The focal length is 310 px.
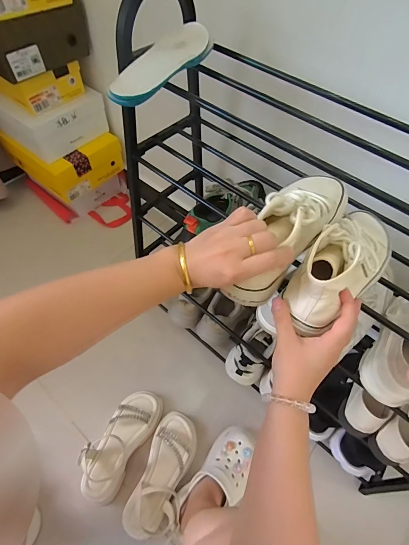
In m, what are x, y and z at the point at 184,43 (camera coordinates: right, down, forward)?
(-0.030, -0.352, 0.470)

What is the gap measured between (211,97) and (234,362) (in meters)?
0.598

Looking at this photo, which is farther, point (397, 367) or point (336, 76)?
point (336, 76)

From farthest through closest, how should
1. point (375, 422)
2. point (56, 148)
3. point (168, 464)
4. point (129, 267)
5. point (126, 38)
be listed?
point (56, 148) → point (168, 464) → point (375, 422) → point (126, 38) → point (129, 267)

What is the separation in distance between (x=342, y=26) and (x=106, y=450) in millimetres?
1172

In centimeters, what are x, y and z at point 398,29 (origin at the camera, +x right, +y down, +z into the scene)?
(45.8, -57.3, 72.1)

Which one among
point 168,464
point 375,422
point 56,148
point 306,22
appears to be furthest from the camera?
point 56,148

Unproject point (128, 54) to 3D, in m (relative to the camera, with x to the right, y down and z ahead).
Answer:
(-0.114, -0.323, 0.455)

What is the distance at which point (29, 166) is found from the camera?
1.048m

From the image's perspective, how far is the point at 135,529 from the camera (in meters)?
0.603

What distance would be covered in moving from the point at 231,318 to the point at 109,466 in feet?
1.423

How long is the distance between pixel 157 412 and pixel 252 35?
826mm

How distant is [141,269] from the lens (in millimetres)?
308

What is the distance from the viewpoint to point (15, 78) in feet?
2.537

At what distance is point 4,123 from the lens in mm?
1000

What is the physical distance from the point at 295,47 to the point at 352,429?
0.945m

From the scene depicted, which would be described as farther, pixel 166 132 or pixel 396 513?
pixel 396 513

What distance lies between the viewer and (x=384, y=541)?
67.0cm

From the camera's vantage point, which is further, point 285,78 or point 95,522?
point 95,522

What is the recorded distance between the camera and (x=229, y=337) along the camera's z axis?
2.794 ft

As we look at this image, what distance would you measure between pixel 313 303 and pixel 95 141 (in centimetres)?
94.8

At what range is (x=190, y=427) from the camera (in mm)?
725

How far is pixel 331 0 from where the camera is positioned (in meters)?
0.745
